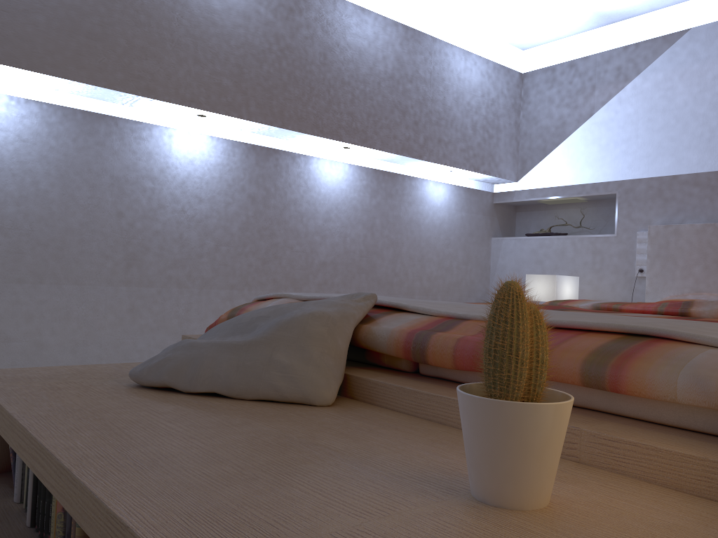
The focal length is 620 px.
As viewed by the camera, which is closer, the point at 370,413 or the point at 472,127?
the point at 370,413

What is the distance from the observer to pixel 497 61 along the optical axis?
455 cm

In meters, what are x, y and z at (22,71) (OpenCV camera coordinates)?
(-1.41, -0.83, 2.60)

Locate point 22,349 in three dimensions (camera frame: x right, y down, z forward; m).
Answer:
(-1.51, 0.36, 2.79)

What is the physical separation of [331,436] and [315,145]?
293 centimetres

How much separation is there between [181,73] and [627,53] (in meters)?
2.89

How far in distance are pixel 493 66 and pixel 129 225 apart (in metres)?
2.85

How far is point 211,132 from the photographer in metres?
3.36

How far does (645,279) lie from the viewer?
12.9 ft

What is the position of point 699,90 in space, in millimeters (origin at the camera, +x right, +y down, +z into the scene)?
(2048, -1074, 3741)

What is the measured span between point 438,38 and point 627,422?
11.9ft

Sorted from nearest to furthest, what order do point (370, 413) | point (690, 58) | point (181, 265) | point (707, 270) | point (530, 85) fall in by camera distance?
point (370, 413), point (181, 265), point (707, 270), point (690, 58), point (530, 85)

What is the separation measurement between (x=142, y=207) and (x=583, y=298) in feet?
9.53

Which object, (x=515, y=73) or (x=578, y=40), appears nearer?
(x=578, y=40)

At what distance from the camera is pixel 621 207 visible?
13.4 feet

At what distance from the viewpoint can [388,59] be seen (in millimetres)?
3869

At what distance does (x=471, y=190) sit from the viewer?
473cm

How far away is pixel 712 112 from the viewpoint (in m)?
3.68

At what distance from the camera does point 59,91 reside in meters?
2.87

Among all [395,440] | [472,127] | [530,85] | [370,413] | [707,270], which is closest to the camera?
[395,440]

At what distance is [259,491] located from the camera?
0.76 m

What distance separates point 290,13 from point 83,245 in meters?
1.65

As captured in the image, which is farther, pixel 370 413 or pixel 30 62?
pixel 30 62
